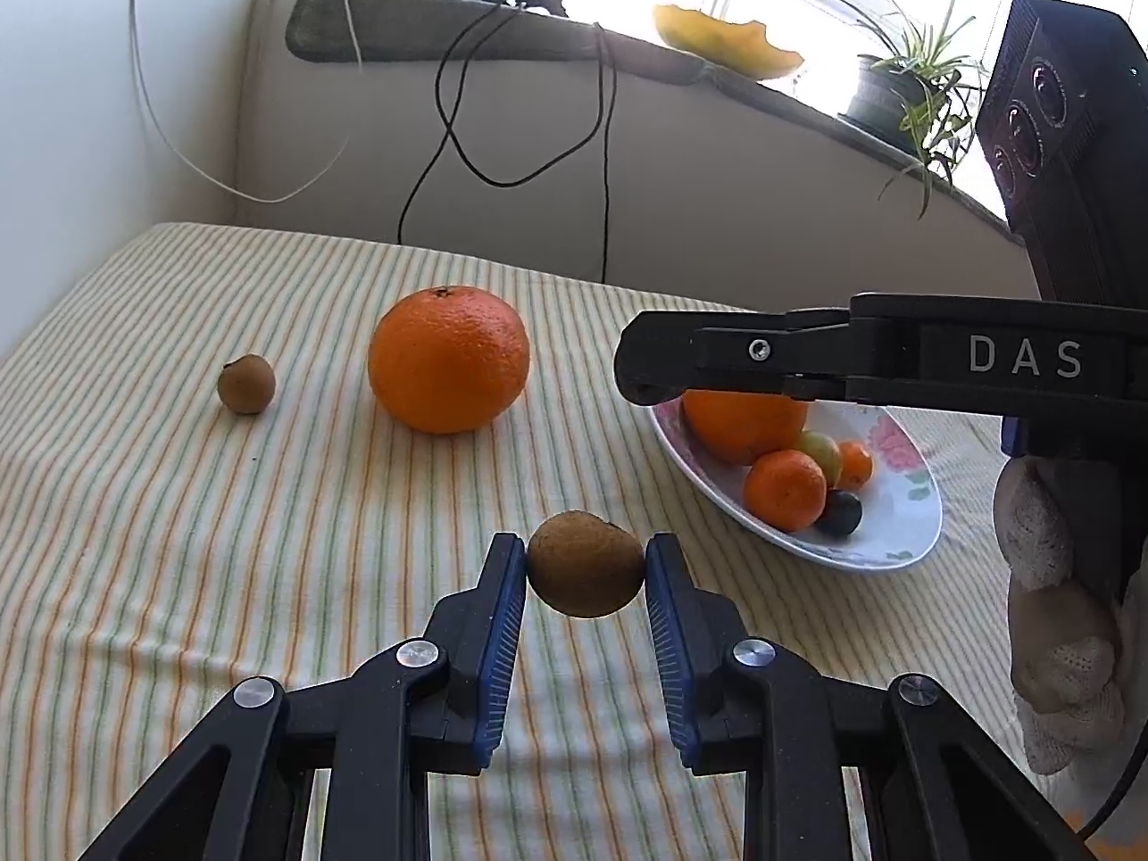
Q: The tangerine at (450, 352) width, in millimeters?
A: 70 mm
Q: Measure the width of the small kiwi at (584, 562) from the image. Use millimeters.
A: 27 mm
Q: Report the depth value at the striped cloth at (147, 550). Use millimeters.
A: 144 mm
Q: i need the depth for the floral plate at (901, 525)
Use millimeters.
A: 241 mm
